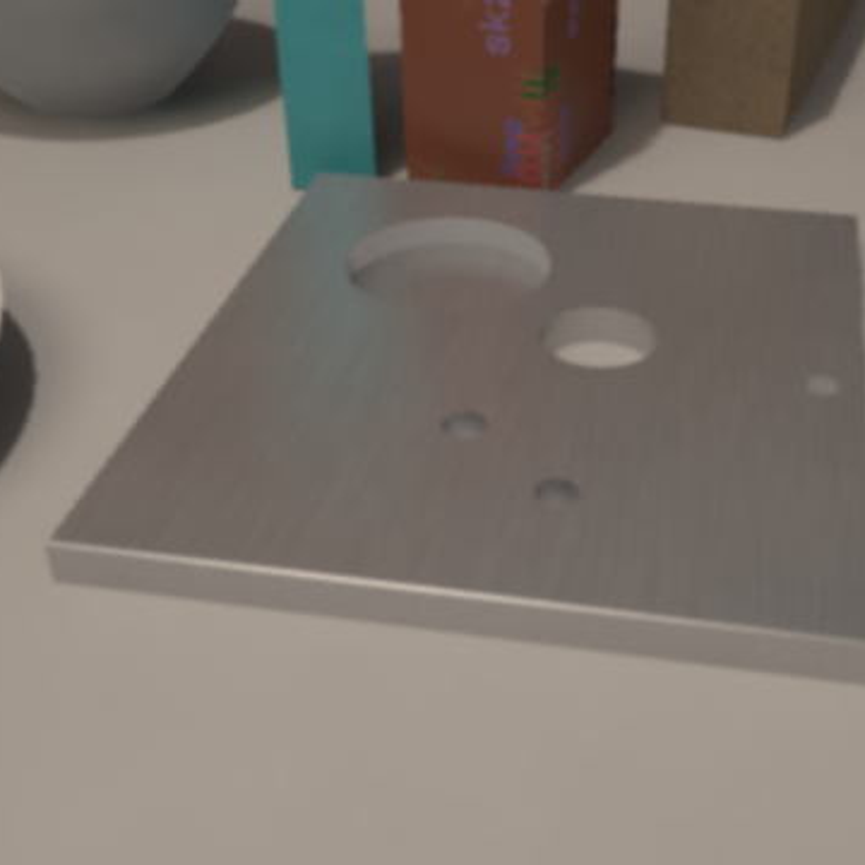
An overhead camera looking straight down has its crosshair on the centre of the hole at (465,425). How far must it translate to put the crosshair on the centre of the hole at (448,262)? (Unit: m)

0.061 m.

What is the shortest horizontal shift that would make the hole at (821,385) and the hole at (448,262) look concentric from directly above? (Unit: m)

0.084 m.

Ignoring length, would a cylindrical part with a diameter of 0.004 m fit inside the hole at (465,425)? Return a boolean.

True

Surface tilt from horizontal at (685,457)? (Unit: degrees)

0°.

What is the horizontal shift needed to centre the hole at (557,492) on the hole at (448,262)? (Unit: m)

0.083 m.

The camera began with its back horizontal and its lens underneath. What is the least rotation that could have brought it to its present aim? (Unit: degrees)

56°.

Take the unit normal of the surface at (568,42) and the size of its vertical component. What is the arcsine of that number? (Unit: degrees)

0°.

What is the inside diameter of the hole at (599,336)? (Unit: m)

0.022 m.

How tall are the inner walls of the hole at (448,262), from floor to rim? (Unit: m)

0.006 m.

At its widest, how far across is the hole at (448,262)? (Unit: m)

0.043 m.

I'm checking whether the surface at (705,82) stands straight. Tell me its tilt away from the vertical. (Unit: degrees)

0°.

